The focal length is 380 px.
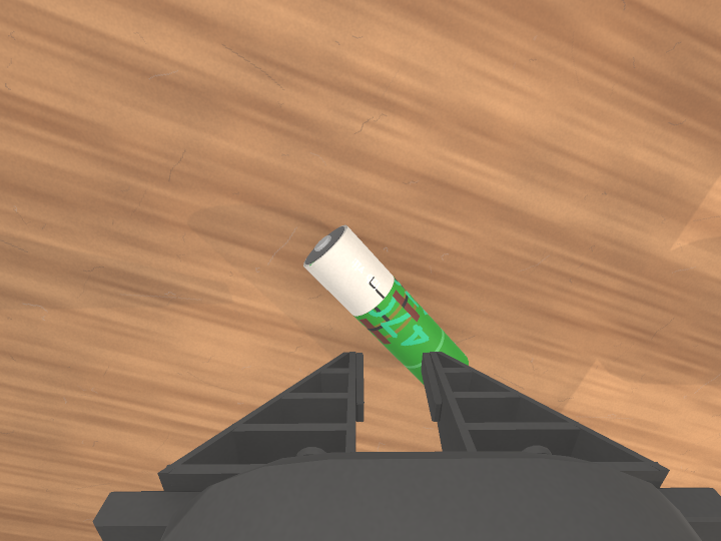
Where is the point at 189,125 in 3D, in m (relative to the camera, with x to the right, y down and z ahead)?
(-0.050, -0.042, 0.109)

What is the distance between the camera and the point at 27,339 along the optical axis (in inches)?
5.15

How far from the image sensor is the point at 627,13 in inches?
4.17

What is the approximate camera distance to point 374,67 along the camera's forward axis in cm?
10.7

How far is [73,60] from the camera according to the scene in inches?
4.00

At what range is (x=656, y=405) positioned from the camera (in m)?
0.16

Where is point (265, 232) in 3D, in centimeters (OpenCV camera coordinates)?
(-3.1, -1.2, 12.2)

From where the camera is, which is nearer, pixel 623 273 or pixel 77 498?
pixel 623 273

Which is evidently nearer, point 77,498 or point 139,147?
point 139,147

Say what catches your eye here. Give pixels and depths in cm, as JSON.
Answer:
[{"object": "battery", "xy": [378, 300], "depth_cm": 11.4}]

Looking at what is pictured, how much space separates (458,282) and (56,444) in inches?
6.60

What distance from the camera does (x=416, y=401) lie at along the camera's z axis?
0.15 metres

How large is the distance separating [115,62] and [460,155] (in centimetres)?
10.1

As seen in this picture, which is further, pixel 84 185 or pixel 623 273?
pixel 623 273

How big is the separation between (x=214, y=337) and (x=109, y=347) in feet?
0.12

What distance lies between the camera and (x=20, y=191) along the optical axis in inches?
4.45

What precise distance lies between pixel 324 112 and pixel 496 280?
8.0 cm

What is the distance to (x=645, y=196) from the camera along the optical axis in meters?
0.13
